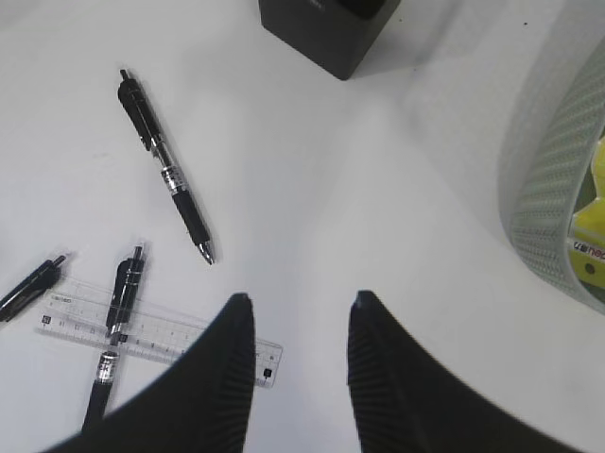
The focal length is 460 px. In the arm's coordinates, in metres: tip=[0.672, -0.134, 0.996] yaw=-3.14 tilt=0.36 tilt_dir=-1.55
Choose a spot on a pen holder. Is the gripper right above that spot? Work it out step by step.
Pen holder: pixel (333, 32)
Going straight down, the gripper lands at: (296, 227)
Offset right in the picture ≈ 0.021 m
Offset up in the picture ≈ 0.116 m
Picture right, in the arm's axes = (cos(yaw), sin(yaw)) = (cos(-3.14), sin(-3.14)) = (-1.000, -0.002)
Picture up, in the arm's axes = (-sin(yaw), cos(yaw)) = (0.002, -1.000)
Move = offset right × picture right + offset up × picture up = 0.021 × (-1.000, -0.002) + 0.116 × (0.002, -1.000) = (-0.021, -0.116) m
Target = tip + move = (0.672, -0.134) + (-0.021, -0.116) = (0.651, -0.250) m
Length of the move = √((-0.021)² + (-0.116)²) = 0.118 m
Lined up (within 0.02 m)? 0.118 ≥ 0.02, so no
